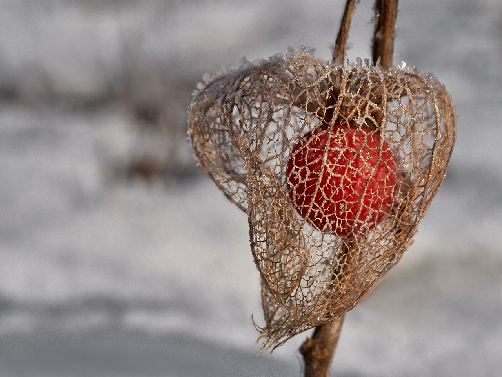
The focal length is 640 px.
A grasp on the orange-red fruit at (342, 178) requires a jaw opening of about 0.6in.
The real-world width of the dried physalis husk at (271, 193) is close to 1.4in.
